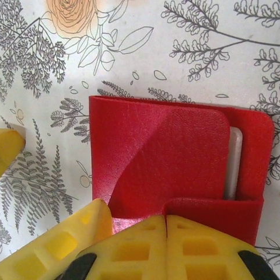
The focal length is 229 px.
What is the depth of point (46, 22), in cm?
11.7
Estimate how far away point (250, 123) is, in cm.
7.5
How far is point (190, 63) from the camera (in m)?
0.085
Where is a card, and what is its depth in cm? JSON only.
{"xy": [233, 163], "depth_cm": 7.9}
